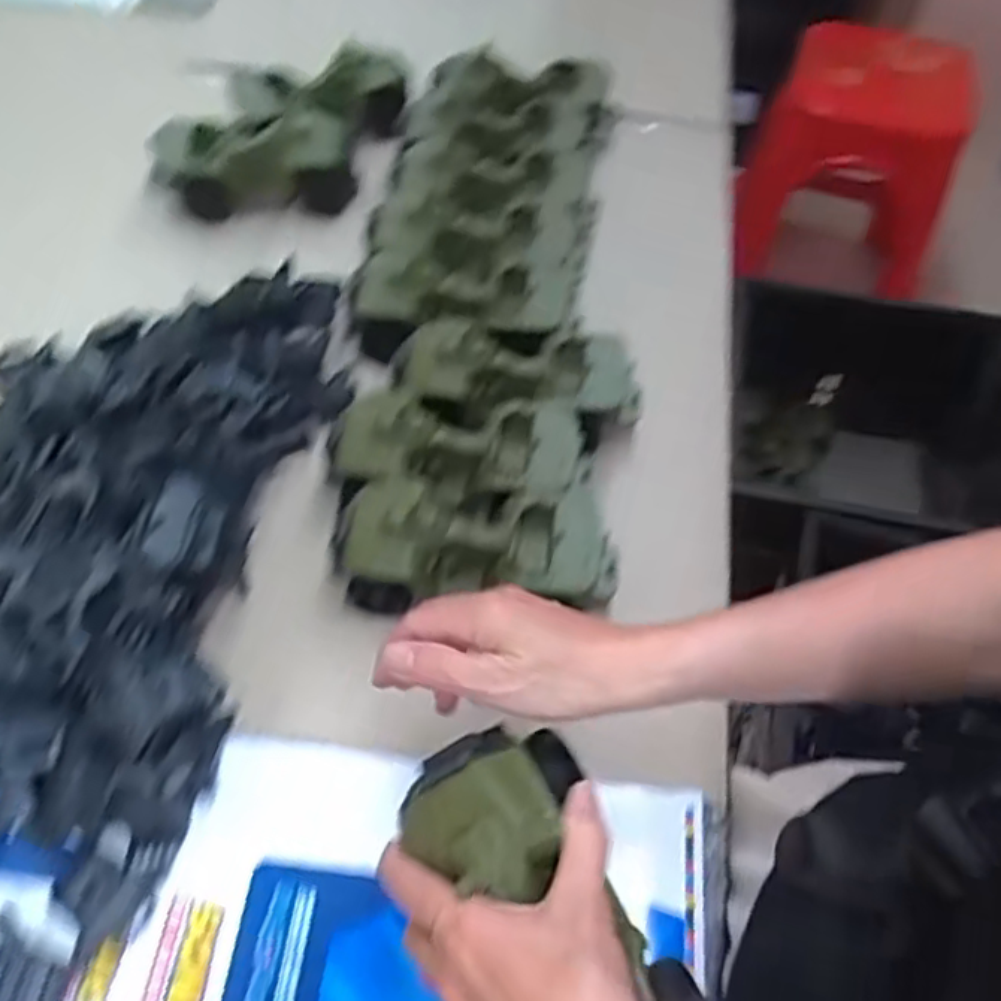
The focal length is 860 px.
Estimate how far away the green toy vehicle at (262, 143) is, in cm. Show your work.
Edges: (150, 138), (396, 126)
True span ≈ 24.1 cm
Span in the image = √((396 − 150)² + (138 − 126)²) = 246 px
Distance = focal length × true span ÷ span in the image = 860 × 24.1 ÷ 246 = 84.3 cm
